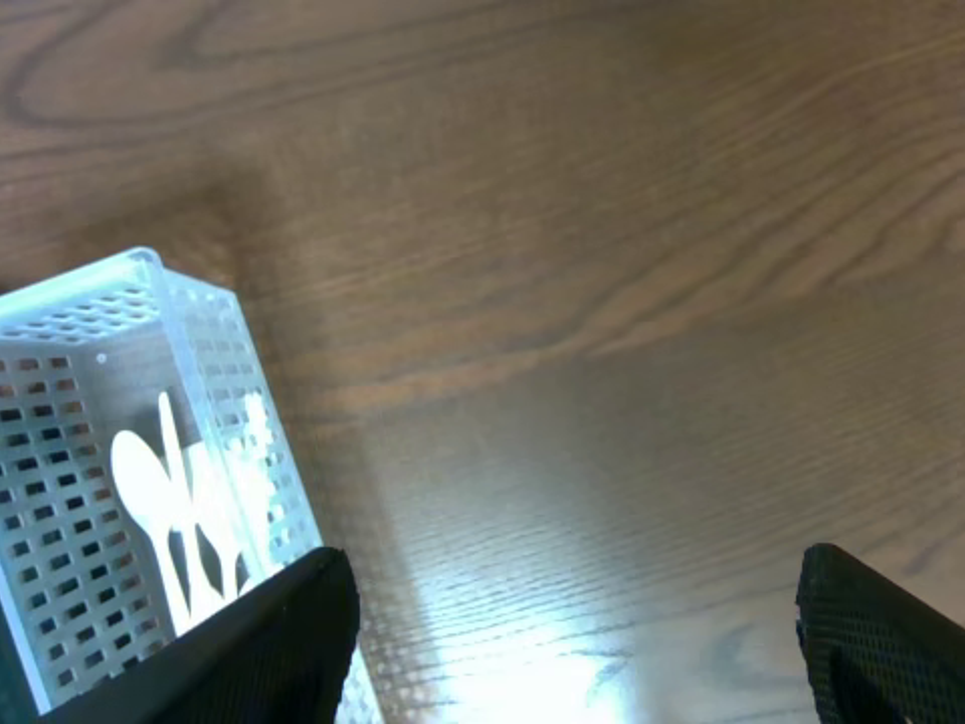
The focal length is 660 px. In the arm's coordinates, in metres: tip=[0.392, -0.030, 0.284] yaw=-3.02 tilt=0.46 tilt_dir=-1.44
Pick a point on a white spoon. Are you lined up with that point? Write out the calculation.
White spoon: at (135, 463)
Going straight down, the gripper lands at: (570, 432)
Offset right in the image ≈ -0.251 m
Offset up in the image ≈ -0.020 m
Image right, in the arm's axes = (cos(yaw), sin(yaw)) = (cos(-3.02), sin(-3.02)) = (-0.993, -0.121)
Image up, in the arm's axes = (-sin(yaw), cos(yaw)) = (0.121, -0.993)
Move = offset right * image right + offset up * image up = -0.251 * (-0.993, -0.121) + (-0.020) * (0.121, -0.993) = (0.247, 0.050) m
New position = tip + move = (0.392, -0.030) + (0.247, 0.050) = (0.639, 0.020) m
Distance to move = sqrt(0.247^2 + 0.050^2) = 0.252 m
Lined up (within 0.02 m)? 0.252 >= 0.02, so no
